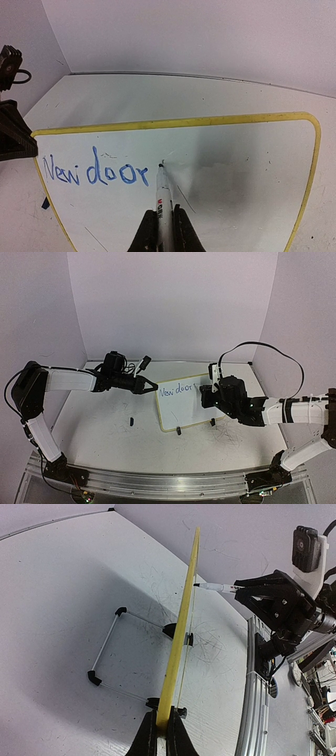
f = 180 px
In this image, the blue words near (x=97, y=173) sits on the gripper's left.
